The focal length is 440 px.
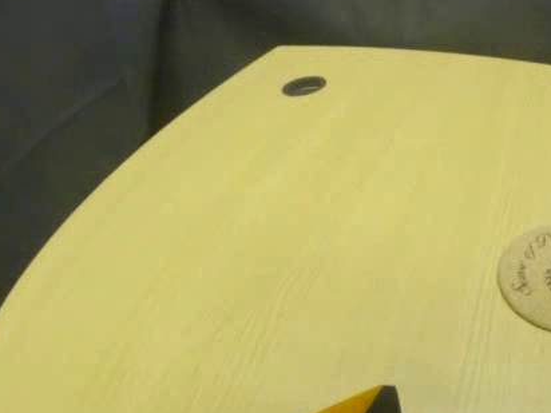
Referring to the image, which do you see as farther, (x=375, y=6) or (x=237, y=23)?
(x=237, y=23)

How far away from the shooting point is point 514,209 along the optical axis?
0.313 m

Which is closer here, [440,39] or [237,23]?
[440,39]

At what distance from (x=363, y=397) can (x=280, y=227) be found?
241 millimetres

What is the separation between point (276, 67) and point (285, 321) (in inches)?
19.69

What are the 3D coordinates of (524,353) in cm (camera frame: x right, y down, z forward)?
(14.6, 10.8, 21.9)

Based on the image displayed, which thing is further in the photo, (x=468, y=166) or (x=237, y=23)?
(x=237, y=23)

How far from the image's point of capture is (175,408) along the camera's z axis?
10.50 inches

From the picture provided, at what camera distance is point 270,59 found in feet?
2.306

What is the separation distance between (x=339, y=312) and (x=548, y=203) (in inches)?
8.14

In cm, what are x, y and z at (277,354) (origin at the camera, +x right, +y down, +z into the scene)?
(-0.6, 11.0, 27.8)

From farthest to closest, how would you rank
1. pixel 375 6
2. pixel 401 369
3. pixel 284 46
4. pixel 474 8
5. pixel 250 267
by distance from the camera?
pixel 284 46
pixel 375 6
pixel 474 8
pixel 250 267
pixel 401 369

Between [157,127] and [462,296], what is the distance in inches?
36.57

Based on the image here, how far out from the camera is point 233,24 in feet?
2.815

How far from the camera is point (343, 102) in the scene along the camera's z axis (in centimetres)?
51.9

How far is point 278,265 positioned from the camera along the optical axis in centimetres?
33.9

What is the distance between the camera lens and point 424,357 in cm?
24.3

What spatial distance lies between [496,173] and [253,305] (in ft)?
0.831

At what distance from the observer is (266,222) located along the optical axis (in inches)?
14.96

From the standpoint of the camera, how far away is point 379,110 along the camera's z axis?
486 millimetres

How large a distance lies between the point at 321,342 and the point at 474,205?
0.601 feet

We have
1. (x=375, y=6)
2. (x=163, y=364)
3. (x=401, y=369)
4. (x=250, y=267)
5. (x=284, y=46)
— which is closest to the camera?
(x=401, y=369)

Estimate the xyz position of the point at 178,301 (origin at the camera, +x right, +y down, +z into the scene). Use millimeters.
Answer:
(-85, 81, 337)
